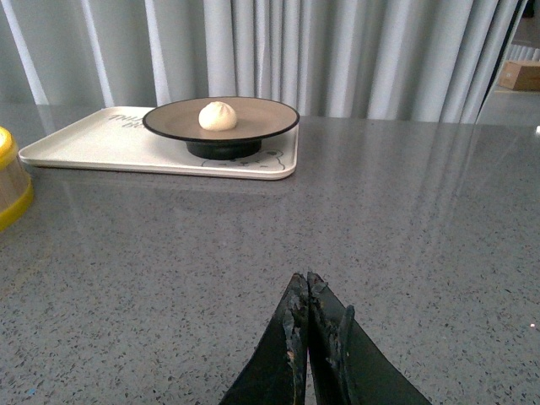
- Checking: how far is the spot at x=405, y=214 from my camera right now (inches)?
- 14.4 inches
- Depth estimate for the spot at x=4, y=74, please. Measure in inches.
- 28.4 inches
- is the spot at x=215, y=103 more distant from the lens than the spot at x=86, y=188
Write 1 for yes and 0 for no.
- 1
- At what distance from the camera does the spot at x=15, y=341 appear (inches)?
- 8.6 inches
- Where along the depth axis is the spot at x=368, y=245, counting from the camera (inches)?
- 12.5 inches
